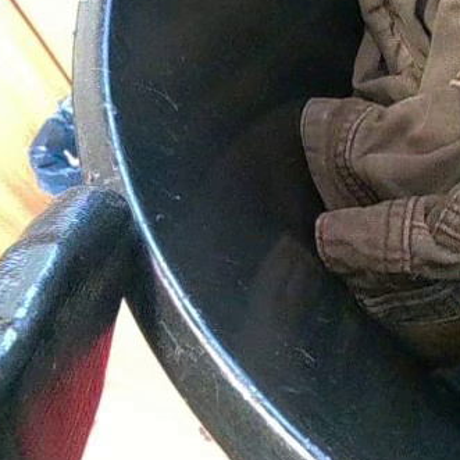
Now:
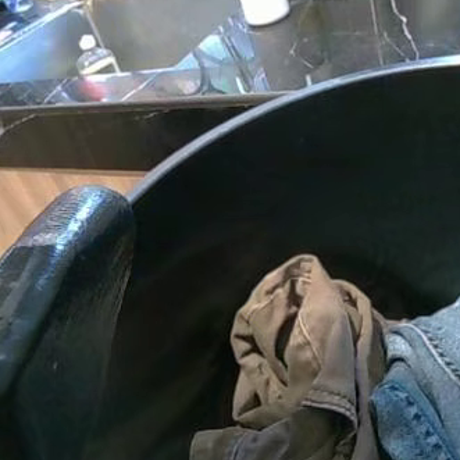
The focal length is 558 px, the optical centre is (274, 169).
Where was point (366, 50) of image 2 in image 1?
out of view
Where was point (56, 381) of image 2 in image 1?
on the gripper
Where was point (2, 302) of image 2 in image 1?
on the gripper
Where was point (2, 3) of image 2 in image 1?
out of view
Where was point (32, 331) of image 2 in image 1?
on the gripper
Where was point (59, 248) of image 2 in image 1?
on the gripper
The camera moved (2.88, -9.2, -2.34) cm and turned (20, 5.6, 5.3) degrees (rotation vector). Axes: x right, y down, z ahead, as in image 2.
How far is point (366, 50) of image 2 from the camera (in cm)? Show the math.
Match in image 1: out of view, so can't triangulate
Depth by eye ≈ 55.8 cm
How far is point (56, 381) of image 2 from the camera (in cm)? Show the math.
Match in image 1: it moves with the camera, so can't triangulate
Depth by eye ≈ 6.6 cm
